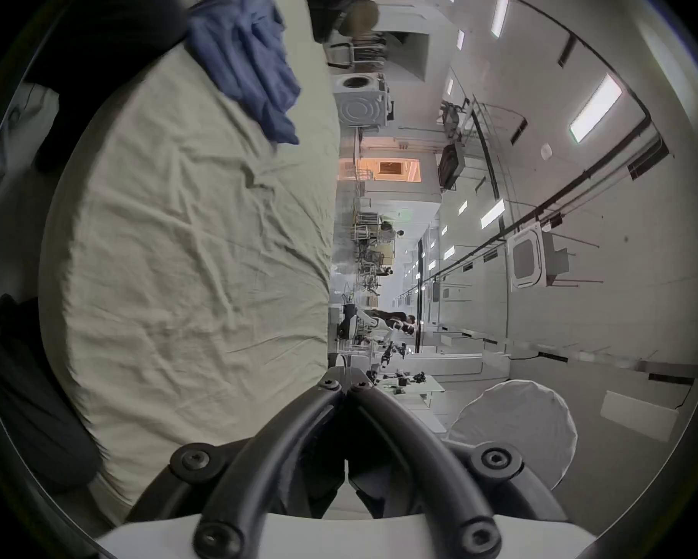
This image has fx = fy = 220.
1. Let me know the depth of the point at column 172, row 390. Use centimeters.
Around 20.5 centimeters
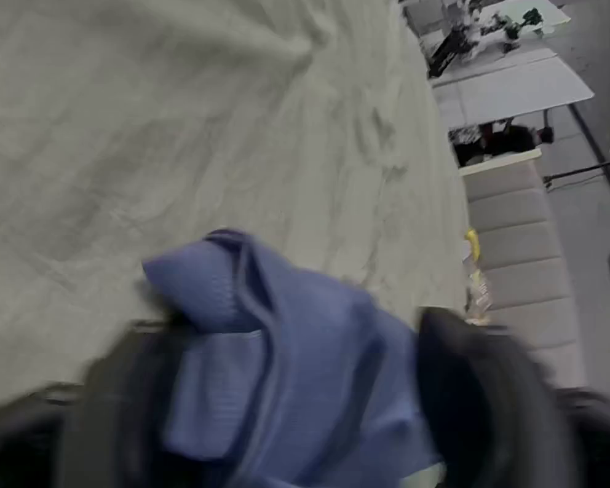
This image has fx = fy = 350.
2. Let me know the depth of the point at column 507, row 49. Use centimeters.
Around 235.6 centimeters
